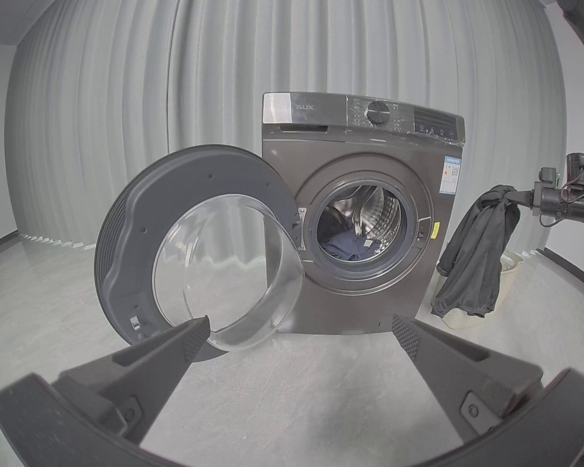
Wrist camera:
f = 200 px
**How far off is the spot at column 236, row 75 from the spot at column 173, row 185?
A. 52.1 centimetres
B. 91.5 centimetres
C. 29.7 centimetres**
B

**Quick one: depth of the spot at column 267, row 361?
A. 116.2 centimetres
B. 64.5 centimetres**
B

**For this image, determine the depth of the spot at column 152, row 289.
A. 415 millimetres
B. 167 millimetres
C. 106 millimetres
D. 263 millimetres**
D

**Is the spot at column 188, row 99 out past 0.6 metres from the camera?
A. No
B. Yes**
B

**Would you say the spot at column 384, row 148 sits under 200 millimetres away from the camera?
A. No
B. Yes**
A

